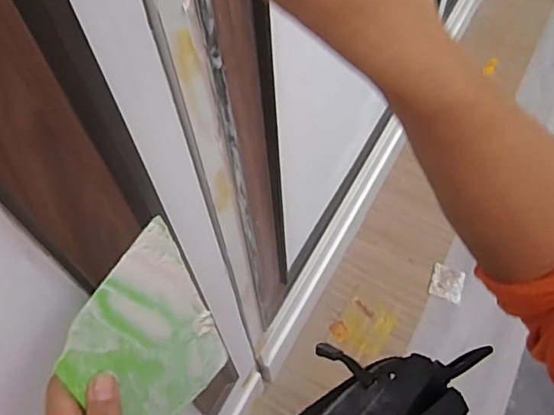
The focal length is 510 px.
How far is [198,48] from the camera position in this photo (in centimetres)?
43.4

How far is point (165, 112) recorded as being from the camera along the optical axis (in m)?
0.443

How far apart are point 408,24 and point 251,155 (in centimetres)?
44.8

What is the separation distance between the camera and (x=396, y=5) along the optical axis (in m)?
0.222

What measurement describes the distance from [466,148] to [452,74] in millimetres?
43

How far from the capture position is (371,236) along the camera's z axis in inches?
65.17

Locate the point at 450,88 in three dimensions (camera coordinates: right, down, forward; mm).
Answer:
(85, -59, 244)

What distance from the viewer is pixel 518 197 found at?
0.277m

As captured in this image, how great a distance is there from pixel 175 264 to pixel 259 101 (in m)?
0.251

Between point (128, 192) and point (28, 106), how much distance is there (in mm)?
137

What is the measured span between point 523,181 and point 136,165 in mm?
293

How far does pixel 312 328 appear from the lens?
5.224ft

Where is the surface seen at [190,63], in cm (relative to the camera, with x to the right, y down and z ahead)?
(-7.4, -12.3, 43.6)

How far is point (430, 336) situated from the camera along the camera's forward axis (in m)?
1.491

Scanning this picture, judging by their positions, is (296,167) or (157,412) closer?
(157,412)

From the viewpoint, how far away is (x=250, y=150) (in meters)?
0.655

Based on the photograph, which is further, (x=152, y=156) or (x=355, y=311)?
(x=355, y=311)

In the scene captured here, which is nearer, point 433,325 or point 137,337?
point 137,337

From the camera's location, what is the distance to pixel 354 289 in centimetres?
162.0

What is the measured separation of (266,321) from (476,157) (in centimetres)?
90.4

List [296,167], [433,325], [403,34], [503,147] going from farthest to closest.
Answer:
1. [433,325]
2. [296,167]
3. [503,147]
4. [403,34]

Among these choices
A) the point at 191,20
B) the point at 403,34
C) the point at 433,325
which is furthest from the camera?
the point at 433,325

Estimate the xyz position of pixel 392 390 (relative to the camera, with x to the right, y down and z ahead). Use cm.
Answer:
(7.6, 12.0, 34.1)
